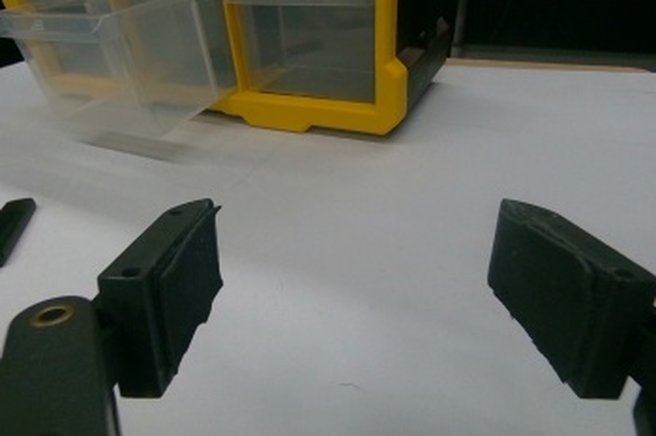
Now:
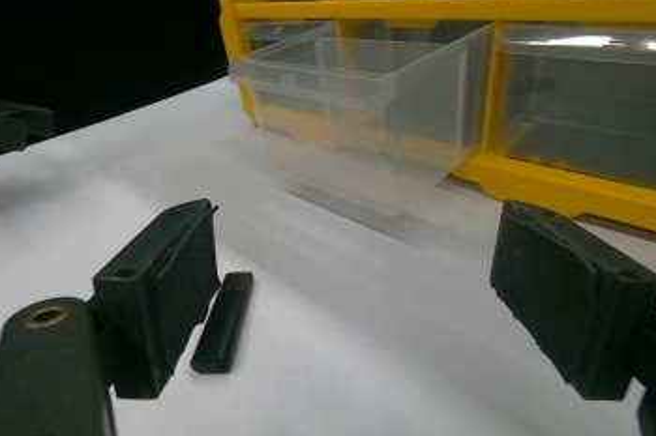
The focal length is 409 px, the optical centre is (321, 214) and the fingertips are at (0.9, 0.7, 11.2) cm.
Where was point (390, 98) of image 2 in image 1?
[116, 34]
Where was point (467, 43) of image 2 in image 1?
out of view
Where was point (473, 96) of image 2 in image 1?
[217, 43]
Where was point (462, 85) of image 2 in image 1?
[200, 32]
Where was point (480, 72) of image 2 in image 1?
[219, 25]
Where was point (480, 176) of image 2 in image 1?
[241, 110]
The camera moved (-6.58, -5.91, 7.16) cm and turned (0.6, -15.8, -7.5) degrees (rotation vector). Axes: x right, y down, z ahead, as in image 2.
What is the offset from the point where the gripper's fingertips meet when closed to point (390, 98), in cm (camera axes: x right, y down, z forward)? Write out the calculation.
In image 1: (116, 34)
Lens distortion: small
With the camera's turn undone = (116, 34) rotated by (-0.6, 15.8, 7.5) degrees = (265, 38)
Shift in x = 265 − 390 = -125 px
Pixels from centre = 265 − 321 = -56 px
Depth = (focal length × move right − pixels from centre × move ahead) / shift = (409 × (-6.58) − (-56) × 7.16) / (-125) = (-2691.22 − (-400.96)) / (-125) = -2290.26 / (-125) = 18.3 cm
Right of the camera = (x − centre x) × depth / focal length = (390 − 321) × 18.3 / 409 = 3.1 cm
Down from the camera = (y − centre y) × depth / focal length = (98 − 214) × 18.3 / 409 = -5.2 cm
From the fingertips = (right, down, depth) − fingertips = (3.1, -5.2, 18.3) − (0.9, 0.7, 11.2) = (2.2, -5.9, 7.1) cm
Would closing now pinch that exact spot? no
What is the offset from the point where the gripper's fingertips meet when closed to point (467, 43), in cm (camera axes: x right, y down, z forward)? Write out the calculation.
In image 1: out of view, so can't triangulate
Depth by eye ≈ 21.5 cm
Right of the camera = (x − centre x) × depth / focal length = (467 − 321) × 21.5 / 409 = 7.7 cm
Down from the camera = (y − centre y) × depth / focal length = (43 − 214) × 21.5 / 409 = -9.0 cm
From the fingertips = (right, down, depth) − fingertips = (7.7, -9.0, 21.5) − (0.9, 0.7, 11.2) = (6.8, -9.7, 10.3) cm
Would closing now pinch that exact spot? no
